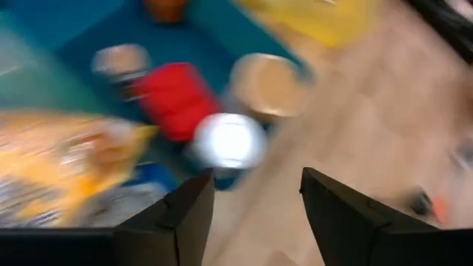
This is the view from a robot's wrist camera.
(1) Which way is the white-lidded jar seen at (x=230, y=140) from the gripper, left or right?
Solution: left
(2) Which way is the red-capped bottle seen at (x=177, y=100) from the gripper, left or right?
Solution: left
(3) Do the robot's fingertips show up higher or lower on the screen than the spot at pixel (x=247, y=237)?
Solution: Higher
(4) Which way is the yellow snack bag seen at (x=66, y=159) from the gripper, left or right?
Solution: left
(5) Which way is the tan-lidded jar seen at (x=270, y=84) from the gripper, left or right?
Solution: right
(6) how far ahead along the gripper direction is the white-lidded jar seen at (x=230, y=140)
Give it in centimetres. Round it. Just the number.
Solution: 8
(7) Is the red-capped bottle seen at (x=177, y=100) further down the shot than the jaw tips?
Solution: No
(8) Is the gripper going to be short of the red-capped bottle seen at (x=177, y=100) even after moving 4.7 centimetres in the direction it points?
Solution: Yes
